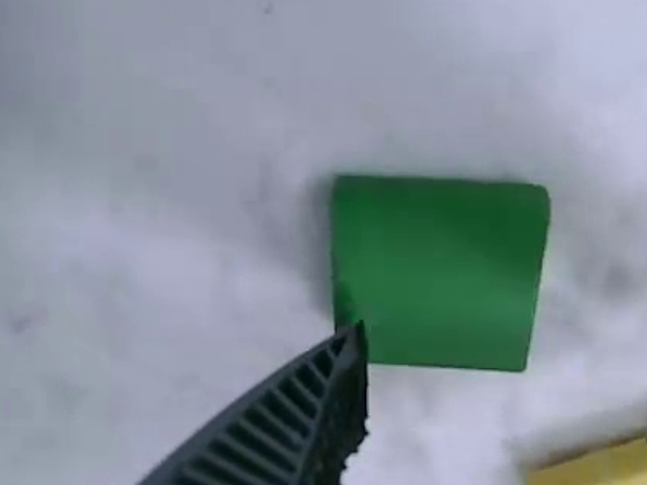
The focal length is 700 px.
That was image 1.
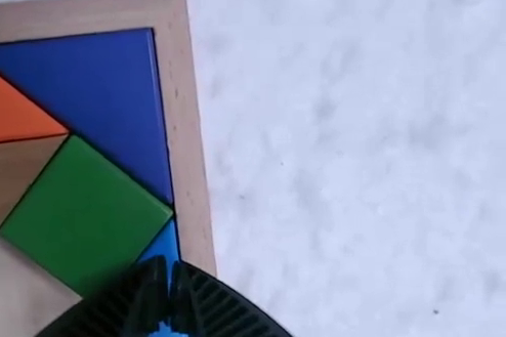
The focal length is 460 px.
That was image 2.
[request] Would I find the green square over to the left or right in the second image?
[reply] Left
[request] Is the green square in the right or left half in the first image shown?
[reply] Right
